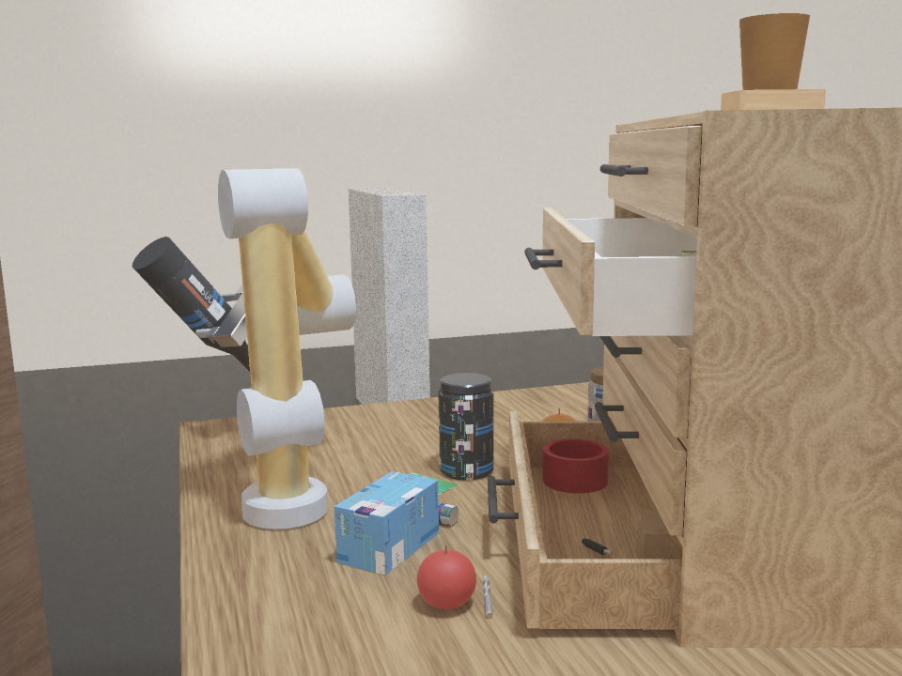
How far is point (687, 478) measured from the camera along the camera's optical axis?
2.707 feet

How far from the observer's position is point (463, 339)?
5775mm

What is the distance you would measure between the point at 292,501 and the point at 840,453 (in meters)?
0.666

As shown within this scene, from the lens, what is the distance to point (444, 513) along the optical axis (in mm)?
1133

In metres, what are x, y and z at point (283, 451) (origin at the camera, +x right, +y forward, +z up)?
(-0.219, 1.134, -0.148)

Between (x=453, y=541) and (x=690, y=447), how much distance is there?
15.38 inches

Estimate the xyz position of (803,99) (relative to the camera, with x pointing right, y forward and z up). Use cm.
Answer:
(35.8, 88.2, 24.2)

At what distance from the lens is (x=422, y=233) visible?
3600 millimetres

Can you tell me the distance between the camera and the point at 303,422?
1.127 metres

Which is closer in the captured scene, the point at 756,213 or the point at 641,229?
the point at 756,213

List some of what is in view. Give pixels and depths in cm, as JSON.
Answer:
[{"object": "jar", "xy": [466, 426], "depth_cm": 127.3}, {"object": "cup", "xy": [772, 50], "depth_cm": 94.5}]

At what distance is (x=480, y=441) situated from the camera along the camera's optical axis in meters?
1.284

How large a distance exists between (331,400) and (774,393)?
12.241 feet

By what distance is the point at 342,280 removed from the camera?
1342 mm

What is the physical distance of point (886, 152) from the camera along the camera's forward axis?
751 millimetres

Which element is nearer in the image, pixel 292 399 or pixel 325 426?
pixel 292 399

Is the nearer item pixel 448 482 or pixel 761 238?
pixel 761 238

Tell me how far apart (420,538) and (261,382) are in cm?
28.4
